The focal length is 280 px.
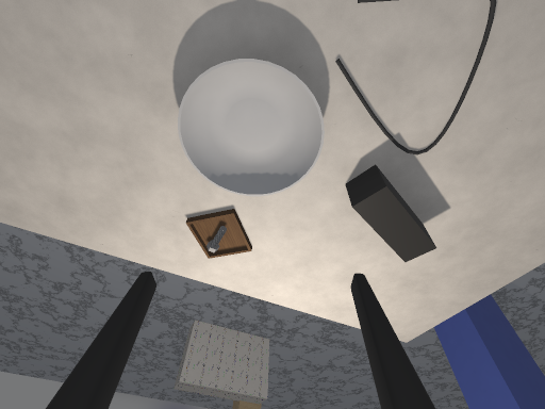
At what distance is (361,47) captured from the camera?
310mm

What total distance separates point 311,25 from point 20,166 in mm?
453

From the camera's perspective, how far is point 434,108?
34.9 centimetres

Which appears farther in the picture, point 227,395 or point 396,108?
point 227,395

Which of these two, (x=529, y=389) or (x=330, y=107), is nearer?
(x=330, y=107)

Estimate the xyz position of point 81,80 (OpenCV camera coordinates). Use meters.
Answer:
(-0.230, -0.149, 0.339)

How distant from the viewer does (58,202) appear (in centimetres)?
46.2

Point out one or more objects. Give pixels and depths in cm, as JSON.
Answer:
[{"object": "bowl", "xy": [250, 127], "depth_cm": 36.7}, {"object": "block", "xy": [389, 214], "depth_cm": 38.8}, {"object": "bolt", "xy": [215, 242], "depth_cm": 48.5}]

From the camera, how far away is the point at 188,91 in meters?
0.306

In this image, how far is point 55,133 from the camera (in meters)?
0.384

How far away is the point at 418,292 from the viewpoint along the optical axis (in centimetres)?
59.0

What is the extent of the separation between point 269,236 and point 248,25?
1.045 feet

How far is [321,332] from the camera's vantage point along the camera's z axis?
8.346ft

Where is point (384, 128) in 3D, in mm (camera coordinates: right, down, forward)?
(145, -98, 363)

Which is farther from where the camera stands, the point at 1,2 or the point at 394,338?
the point at 1,2

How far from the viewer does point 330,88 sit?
0.338 metres

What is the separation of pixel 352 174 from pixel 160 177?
0.287 m

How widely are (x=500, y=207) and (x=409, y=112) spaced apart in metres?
0.240
